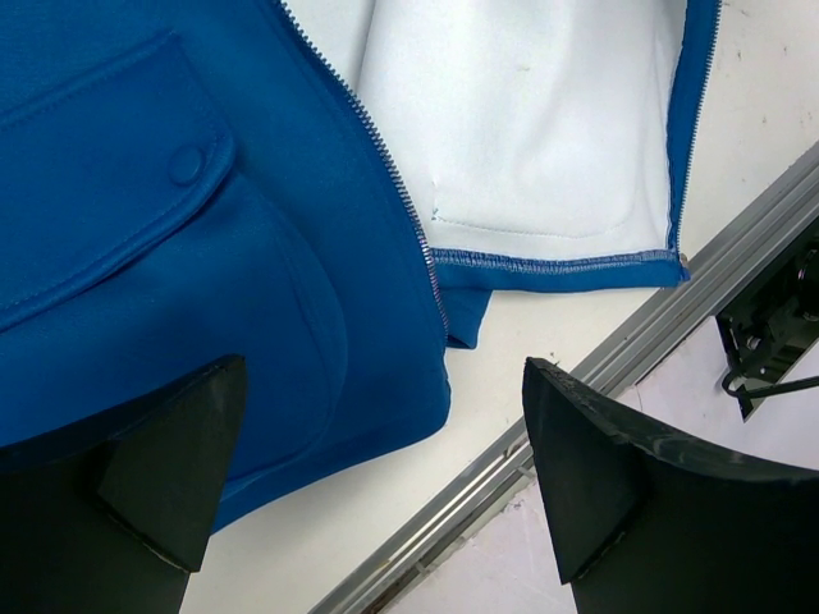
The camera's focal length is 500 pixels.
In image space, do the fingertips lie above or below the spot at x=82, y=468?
above

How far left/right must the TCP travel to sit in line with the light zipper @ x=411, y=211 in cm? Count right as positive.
1.0

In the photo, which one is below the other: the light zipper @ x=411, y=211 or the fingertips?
the fingertips

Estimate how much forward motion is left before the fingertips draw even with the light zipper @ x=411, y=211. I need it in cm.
9.1

